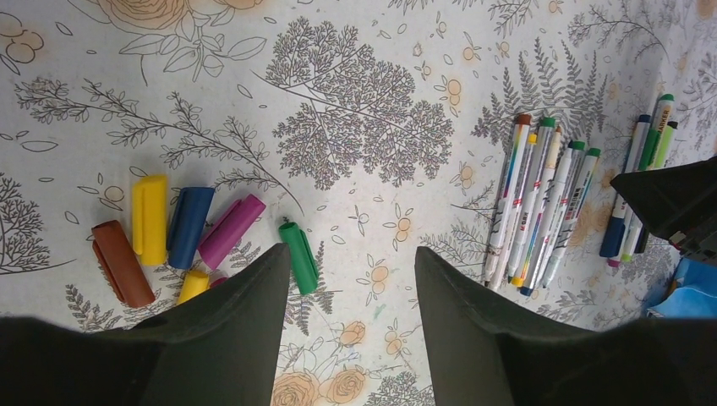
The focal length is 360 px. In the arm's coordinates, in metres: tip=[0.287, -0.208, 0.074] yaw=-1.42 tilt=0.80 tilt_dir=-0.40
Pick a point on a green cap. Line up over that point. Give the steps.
Green cap: at (304, 266)
Where the gripper would land: (299, 217)
Gap right in the picture ≈ -0.001 m
Gap up in the picture ≈ -0.026 m
Picture right, in the arm's axes = (cos(yaw), sin(yaw)) = (cos(-1.42), sin(-1.42)) = (0.150, -0.989)
Picture up, in the arm's axes = (-sin(yaw), cos(yaw)) = (0.989, 0.150)
Move = gap right · picture right + gap up · picture up = -0.001 · (0.150, -0.989) + (-0.026) · (0.989, 0.150) = (-0.026, -0.003) m
Goal = tip + move = (0.287, -0.208) + (-0.026, -0.003) = (0.261, -0.211) m
Length of the move = √((-0.026)² + (-0.003)²) = 0.026 m
Lined up before the move (within 0.02 m)? 0.026 ≥ 0.02, so no
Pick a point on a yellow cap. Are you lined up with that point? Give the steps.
Yellow cap: at (150, 188)
Where the gripper would land: (299, 217)
Gap right in the picture ≈ -0.072 m
Gap up in the picture ≈ 0.024 m
Picture right, in the arm's axes = (cos(yaw), sin(yaw)) = (cos(-1.42), sin(-1.42)) = (0.150, -0.989)
Picture up, in the arm's axes = (-sin(yaw), cos(yaw)) = (0.989, 0.150)
Move = gap right · picture right + gap up · picture up = -0.072 · (0.150, -0.989) + 0.024 · (0.989, 0.150) = (0.013, 0.075) m
Goal = tip + move = (0.287, -0.208) + (0.013, 0.075) = (0.300, -0.133) m
Length of the move = √(0.013² + 0.075²) = 0.076 m
Lined up (within 0.02 m)? 0.076 ≥ 0.02, so no
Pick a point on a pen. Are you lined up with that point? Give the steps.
Pen: at (583, 181)
Where the gripper would land: (299, 217)
Gap right in the picture ≈ 0.253 m
Gap up in the picture ≈ 0.005 m
Picture right, in the arm's axes = (cos(yaw), sin(yaw)) = (cos(-1.42), sin(-1.42)) = (0.150, -0.989)
Picture up, in the arm's axes = (-sin(yaw), cos(yaw)) = (0.989, 0.150)
Move = gap right · picture right + gap up · picture up = 0.253 · (0.150, -0.989) + 0.005 · (0.989, 0.150) = (0.043, -0.249) m
Goal = tip + move = (0.287, -0.208) + (0.043, -0.249) = (0.330, -0.457) m
Length of the move = √(0.043² + (-0.249)²) = 0.253 m
Lined up (within 0.02 m)? 0.253 ≥ 0.02, so no
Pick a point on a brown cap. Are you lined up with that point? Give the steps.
Brown cap: at (112, 251)
Where the gripper would land: (299, 217)
Gap right in the picture ≈ -0.090 m
Gap up in the picture ≈ -0.004 m
Picture right, in the arm's axes = (cos(yaw), sin(yaw)) = (cos(-1.42), sin(-1.42)) = (0.150, -0.989)
Picture up, in the arm's axes = (-sin(yaw), cos(yaw)) = (0.989, 0.150)
Move = gap right · picture right + gap up · picture up = -0.090 · (0.150, -0.989) + (-0.004) · (0.989, 0.150) = (-0.017, 0.088) m
Goal = tip + move = (0.287, -0.208) + (-0.017, 0.088) = (0.270, -0.120) m
Length of the move = √((-0.017)² + 0.088²) = 0.090 m
Lined up (within 0.02 m)? 0.090 ≥ 0.02, so no
